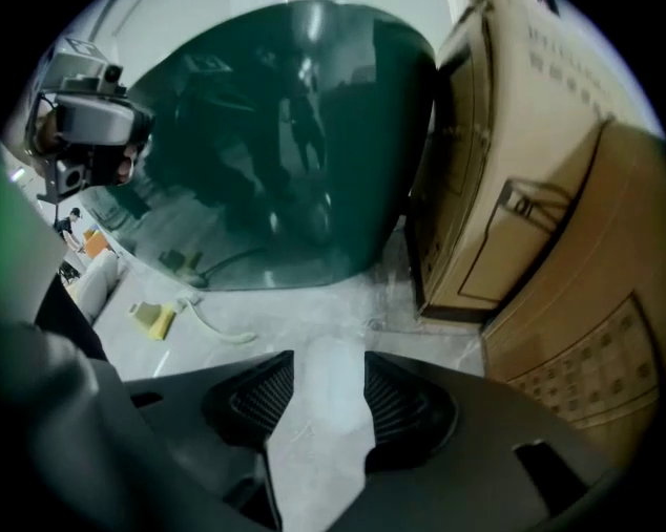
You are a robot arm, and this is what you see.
Does the point at (307, 324) lie beyond 600 millimeters of the camera? True or false?
false
Could you check which is nearer to the camera, the point at (228, 255) or the point at (435, 252)?
point at (435, 252)
dist the point at (228, 255) to the point at (307, 324)? Use millimetres.
238
Does the point at (374, 197) appear deeper in the image than the point at (475, 215)? True or false?
true
